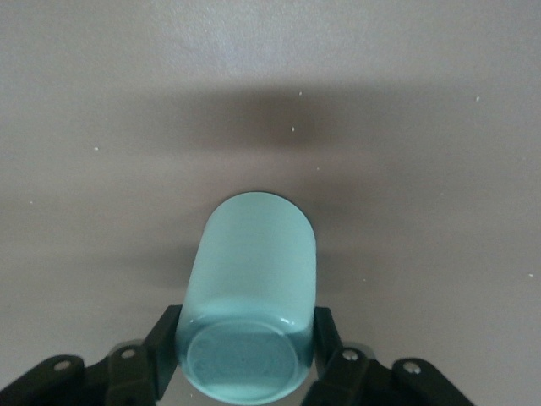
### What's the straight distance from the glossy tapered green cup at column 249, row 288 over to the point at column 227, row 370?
0.034m.

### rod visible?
No.

